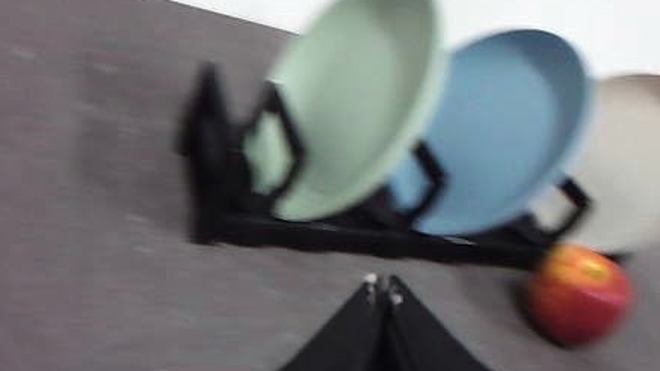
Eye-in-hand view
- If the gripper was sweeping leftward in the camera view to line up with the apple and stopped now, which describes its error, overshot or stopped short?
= overshot
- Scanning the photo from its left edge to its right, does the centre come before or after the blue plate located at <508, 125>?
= before
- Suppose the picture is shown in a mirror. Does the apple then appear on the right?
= no
